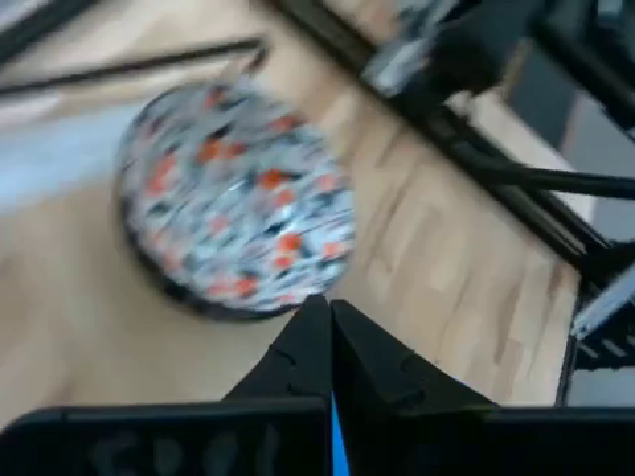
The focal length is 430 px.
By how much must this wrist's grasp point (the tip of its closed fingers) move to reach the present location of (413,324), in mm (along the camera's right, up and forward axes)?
(109, -84, 407)

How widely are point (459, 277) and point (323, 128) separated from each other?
269 millimetres

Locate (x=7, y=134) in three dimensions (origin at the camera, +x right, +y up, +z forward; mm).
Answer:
(-304, 102, 400)

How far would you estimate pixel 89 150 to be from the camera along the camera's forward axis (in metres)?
0.429

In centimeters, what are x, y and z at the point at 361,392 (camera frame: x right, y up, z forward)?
(0.8, -2.7, 7.4)

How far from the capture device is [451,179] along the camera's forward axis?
25.58 inches

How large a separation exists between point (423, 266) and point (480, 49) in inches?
12.73

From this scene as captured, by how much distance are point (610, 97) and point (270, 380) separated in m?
0.278

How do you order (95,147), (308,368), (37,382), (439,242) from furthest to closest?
(439,242) → (95,147) → (37,382) → (308,368)

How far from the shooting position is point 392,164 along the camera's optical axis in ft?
1.965

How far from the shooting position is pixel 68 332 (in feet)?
1.215

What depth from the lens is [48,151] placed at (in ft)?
1.348

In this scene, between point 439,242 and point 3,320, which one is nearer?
point 3,320

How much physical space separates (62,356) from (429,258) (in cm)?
42.9

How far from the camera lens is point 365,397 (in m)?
0.072

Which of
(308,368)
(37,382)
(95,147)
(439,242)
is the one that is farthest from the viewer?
(439,242)

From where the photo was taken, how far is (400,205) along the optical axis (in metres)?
0.575

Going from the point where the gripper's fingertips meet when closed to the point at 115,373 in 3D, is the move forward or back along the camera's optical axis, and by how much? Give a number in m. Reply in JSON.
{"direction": "forward", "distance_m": 0.268}

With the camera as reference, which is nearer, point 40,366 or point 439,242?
point 40,366

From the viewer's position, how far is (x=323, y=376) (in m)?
0.068

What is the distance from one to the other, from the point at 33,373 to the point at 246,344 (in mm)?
194

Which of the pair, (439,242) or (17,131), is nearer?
(17,131)

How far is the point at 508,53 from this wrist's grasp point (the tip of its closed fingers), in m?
0.245

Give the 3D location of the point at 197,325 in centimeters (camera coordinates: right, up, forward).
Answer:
(-12.2, -8.9, 42.9)

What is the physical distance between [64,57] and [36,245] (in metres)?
0.215

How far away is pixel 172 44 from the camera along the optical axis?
1.690 feet

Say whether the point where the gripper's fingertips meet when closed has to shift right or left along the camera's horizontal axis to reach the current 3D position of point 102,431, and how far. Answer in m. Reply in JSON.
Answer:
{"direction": "left", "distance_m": 0.022}
